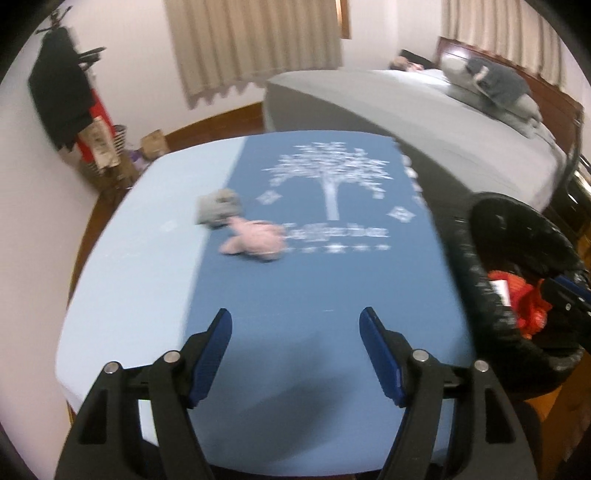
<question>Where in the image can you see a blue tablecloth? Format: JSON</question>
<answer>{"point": [314, 287]}</answer>
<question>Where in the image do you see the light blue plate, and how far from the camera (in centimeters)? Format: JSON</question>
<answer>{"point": null, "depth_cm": null}</answer>
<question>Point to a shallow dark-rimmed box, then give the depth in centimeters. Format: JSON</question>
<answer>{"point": null, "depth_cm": null}</answer>
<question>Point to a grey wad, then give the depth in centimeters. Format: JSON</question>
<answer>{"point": [219, 205], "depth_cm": 27.8}</answer>
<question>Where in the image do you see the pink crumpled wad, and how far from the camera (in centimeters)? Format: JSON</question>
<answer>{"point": [255, 242], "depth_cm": 24.0}</answer>
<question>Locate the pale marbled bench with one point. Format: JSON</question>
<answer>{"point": null}</answer>
